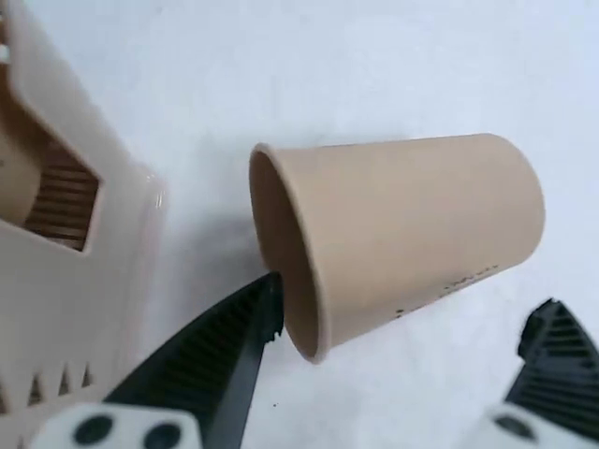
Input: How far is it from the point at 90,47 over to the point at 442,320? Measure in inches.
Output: Best guess: 8.3 in.
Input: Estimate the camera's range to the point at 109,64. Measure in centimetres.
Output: It's roughly 20.6 cm from the lens.
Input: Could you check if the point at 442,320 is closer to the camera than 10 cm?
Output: no
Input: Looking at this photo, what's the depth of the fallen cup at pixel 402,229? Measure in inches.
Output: It's 4.7 in away.
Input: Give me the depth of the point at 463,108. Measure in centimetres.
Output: That's 21.2 cm.
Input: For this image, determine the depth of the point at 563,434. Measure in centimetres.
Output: Roughly 7.3 cm from the viewpoint.
